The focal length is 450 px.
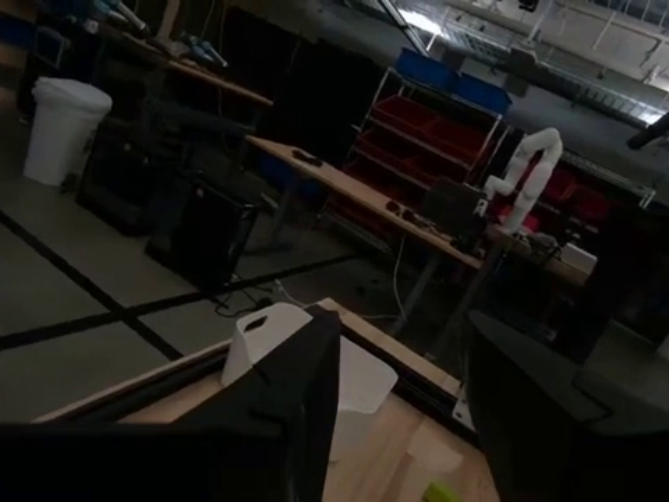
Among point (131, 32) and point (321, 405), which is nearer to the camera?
point (321, 405)

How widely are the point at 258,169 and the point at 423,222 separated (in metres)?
1.545

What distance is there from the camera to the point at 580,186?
11.512ft

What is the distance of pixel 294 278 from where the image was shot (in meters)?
3.177

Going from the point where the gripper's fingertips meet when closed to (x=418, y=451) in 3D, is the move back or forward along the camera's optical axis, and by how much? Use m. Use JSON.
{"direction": "forward", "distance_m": 0.495}

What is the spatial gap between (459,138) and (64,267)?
2.805 m

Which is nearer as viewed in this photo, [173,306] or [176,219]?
[173,306]

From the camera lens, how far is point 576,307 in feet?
2.008

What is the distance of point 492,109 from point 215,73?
2257 mm

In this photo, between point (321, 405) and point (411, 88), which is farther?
point (411, 88)

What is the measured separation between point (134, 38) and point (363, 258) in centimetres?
244.7

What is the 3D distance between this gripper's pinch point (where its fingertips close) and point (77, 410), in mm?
420

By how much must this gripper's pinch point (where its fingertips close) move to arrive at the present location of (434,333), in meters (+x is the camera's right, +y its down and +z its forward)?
(0.675, 0.552, 2.970)

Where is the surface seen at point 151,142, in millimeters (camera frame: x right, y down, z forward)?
(-1098, -650, 2777)

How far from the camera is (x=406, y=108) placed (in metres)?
3.713

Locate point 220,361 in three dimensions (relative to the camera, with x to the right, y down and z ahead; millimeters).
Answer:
(-143, 141, 580)

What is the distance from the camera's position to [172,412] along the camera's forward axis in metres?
0.490

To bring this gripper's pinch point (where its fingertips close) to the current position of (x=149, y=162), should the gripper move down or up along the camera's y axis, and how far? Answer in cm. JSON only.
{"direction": "up", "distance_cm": 52.5}

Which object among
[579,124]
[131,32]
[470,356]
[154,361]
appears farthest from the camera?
[579,124]

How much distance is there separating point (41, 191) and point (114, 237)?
593 mm

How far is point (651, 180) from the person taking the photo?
391.0 centimetres

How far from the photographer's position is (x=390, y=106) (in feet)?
12.304

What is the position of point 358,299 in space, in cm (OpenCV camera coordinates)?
(18.5, 35.5, 332.8)

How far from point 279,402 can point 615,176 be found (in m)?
4.400

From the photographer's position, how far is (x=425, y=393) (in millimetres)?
723

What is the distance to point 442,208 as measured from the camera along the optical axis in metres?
2.904

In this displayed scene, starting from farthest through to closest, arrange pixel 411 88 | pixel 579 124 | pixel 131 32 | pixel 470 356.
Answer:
pixel 579 124 > pixel 411 88 > pixel 131 32 > pixel 470 356
